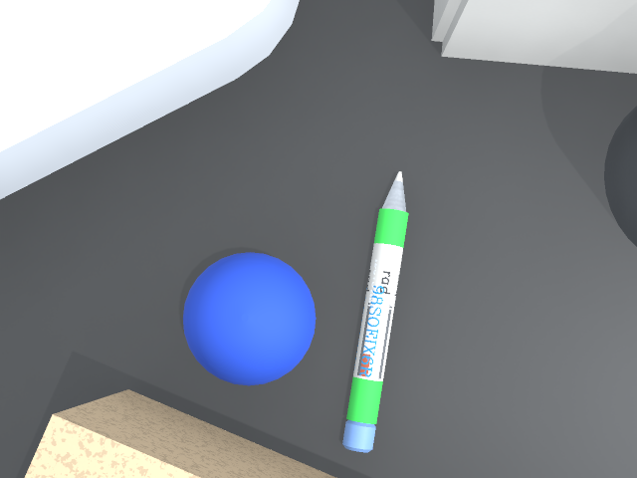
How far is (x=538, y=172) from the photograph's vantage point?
0.26 m

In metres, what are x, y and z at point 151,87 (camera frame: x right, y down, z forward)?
(-0.047, -0.043, 0.236)

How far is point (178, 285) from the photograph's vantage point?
0.848ft

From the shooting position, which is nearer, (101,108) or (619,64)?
(101,108)

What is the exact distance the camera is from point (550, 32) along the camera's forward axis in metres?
0.24

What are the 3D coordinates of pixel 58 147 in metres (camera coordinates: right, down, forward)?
(-0.076, -0.027, 0.244)

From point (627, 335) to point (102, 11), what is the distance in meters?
0.19

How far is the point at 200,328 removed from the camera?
0.736 feet

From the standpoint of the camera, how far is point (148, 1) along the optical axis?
0.870 feet

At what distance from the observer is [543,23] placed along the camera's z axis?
23.3 centimetres

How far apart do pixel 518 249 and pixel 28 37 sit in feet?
0.55

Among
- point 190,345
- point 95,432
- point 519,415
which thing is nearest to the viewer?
point 95,432

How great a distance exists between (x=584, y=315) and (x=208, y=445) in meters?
0.12

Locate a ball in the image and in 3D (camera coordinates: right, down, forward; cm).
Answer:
(249,319), at (-1.8, 2.1, 22.0)

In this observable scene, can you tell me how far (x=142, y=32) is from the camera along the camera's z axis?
0.26 metres

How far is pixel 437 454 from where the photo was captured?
25.4 cm

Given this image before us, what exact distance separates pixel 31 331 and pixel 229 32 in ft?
0.36

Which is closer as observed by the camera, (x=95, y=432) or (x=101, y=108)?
(x=95, y=432)
